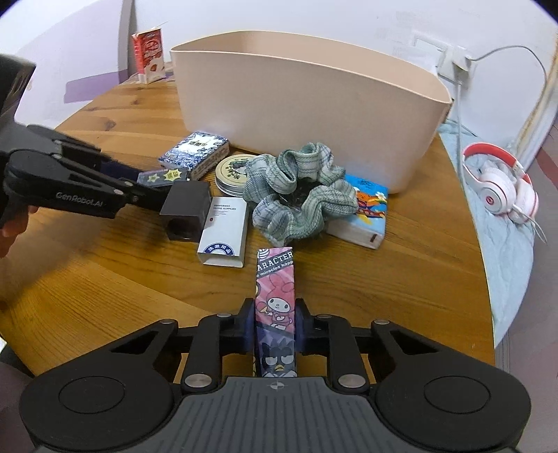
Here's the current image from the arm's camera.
The z-distance from the camera to the spot at pixel x=385, y=270 is 0.20 m.
The z-distance from the camera to the spot at pixel x=419, y=179 is 0.29 m.
The z-distance from the camera to the spot at pixel x=195, y=95 is 0.24 m.
The z-distance from the camera to the spot at pixel x=293, y=320 is 0.12 m.
The z-distance from the camera to the spot at pixel x=467, y=345 is 0.16 m.
The z-distance from the camera to the spot at pixel x=464, y=300 is 0.19 m.
The camera's distance to the spot at pixel x=339, y=108 comes out to 0.19 m.
